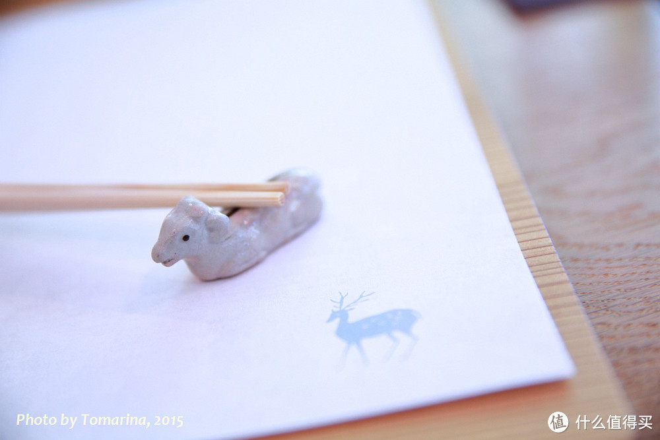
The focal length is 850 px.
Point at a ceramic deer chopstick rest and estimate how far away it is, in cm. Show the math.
Pixel: (237, 230)
Endpoints: (152, 258), (321, 201)
Size in the image = √((321 − 152)² + (258 − 201)²) = 178 px
Actual size ≈ 4.4 cm
Distance from the camera = focal length × actual size / size in the image = 850 × 4.4 / 178 = 21.0 cm
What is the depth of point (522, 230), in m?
0.213
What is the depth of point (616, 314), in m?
0.197
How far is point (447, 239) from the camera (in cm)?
21.4
